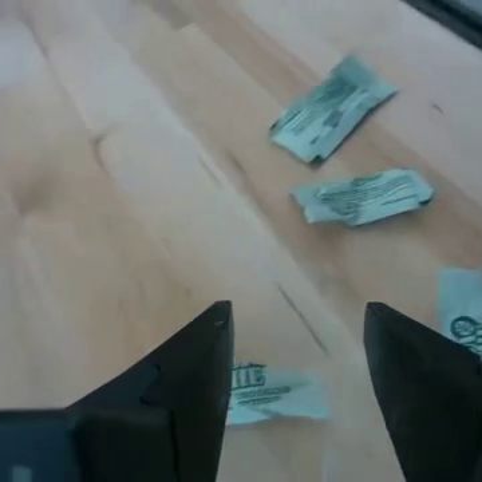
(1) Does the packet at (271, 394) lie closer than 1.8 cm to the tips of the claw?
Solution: No
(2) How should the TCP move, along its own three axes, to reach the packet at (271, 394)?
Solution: Left: 0.7 cm, down: 3.8 cm, forward: 1.9 cm
